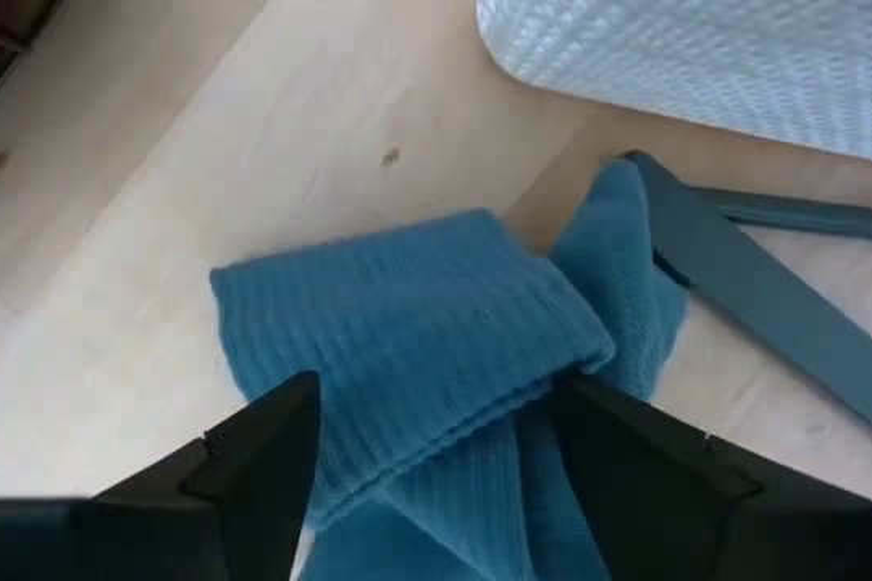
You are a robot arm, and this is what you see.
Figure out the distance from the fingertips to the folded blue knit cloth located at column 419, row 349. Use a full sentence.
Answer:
The straight-line distance between the gripper tips and the folded blue knit cloth located at column 419, row 349 is 1.0 cm.
